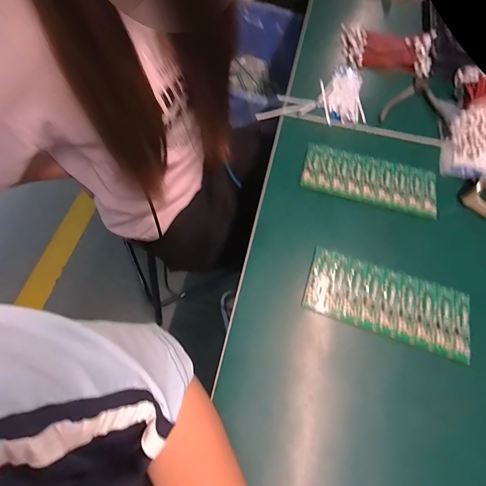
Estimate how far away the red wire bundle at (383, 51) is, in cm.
57.3
